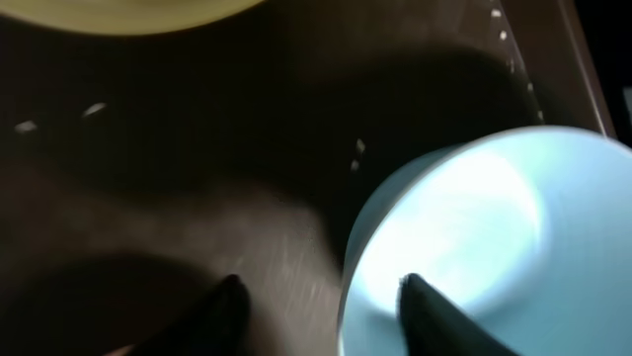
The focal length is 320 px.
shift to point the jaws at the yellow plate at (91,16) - Left by 79 mm, up by 74 mm
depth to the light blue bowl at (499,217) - 141 mm
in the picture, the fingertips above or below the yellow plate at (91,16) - Below
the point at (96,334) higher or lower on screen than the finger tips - Lower
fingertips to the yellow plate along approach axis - 54 mm
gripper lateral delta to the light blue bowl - Right by 81 mm
